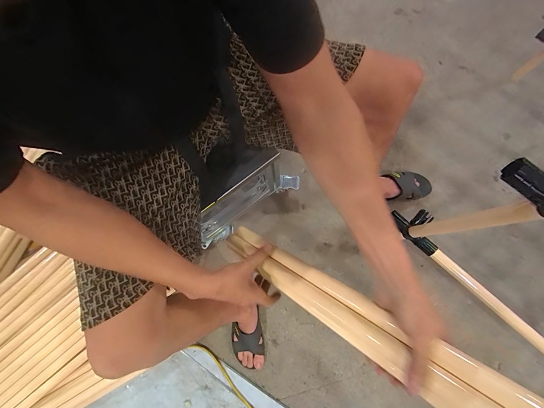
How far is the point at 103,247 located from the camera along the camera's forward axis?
324mm

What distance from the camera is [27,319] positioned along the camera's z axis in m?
0.810

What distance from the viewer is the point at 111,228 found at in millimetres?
336

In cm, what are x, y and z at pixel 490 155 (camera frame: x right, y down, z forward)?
(79.5, -17.5, 92.0)

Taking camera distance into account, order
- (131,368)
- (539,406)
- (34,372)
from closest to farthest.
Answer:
(539,406), (131,368), (34,372)

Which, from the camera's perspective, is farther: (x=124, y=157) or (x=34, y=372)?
(x=34, y=372)

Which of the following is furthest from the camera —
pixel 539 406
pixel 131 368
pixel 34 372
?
pixel 34 372

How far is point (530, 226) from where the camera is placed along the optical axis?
83.5cm

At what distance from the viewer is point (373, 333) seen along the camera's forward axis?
33.3cm

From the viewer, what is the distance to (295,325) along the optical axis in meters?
0.799

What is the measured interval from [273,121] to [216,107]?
0.364 ft

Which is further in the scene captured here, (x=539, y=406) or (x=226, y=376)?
(x=226, y=376)

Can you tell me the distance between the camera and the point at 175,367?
79.1cm

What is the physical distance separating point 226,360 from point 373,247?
0.692m

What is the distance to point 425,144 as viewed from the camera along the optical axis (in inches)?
37.09

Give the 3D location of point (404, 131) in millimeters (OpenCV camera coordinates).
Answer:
(487, -266, 933)

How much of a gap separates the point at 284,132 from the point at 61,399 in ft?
3.347

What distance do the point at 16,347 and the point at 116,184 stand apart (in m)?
0.821

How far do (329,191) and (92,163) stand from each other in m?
0.362

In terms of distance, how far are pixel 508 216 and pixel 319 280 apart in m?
0.286

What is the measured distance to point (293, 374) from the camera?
0.769 meters

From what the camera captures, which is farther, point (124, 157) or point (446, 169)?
point (446, 169)

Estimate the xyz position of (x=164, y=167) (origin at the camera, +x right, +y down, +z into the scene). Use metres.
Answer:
(-0.178, -0.061, 0.420)
